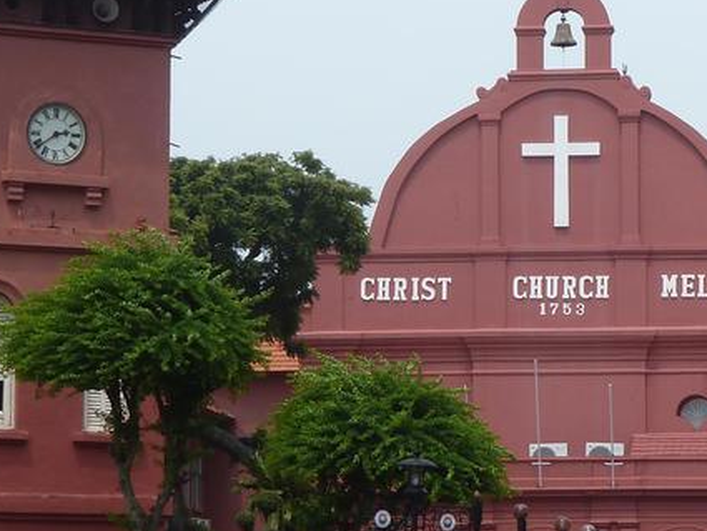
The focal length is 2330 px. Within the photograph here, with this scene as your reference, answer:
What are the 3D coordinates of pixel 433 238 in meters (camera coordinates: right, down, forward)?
(2.02, -0.67, 58.89)

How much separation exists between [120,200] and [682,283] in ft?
91.3

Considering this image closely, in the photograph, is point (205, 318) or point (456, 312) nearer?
point (205, 318)

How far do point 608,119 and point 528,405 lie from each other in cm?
746

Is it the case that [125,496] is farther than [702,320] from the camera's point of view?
No

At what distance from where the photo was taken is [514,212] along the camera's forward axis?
192 feet

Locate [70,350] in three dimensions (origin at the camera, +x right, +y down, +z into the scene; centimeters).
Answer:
(-337, 102, 2814)

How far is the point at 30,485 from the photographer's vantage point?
3135 cm

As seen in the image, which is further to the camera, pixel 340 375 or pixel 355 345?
pixel 355 345

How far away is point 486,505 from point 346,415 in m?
24.1

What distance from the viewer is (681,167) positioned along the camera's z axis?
58.2m

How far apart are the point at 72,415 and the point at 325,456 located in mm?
3733

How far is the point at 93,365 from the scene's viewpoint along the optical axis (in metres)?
28.2

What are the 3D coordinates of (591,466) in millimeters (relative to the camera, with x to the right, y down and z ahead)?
(5695, 4826, 55605)

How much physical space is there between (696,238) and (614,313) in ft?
9.14

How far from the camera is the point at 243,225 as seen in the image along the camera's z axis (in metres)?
52.6

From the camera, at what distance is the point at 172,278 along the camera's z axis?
94.6 feet

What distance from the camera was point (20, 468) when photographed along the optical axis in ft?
103

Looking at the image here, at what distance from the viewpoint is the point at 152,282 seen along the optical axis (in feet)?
93.9

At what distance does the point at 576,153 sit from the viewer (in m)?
58.4

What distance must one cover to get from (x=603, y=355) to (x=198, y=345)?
30.1 m
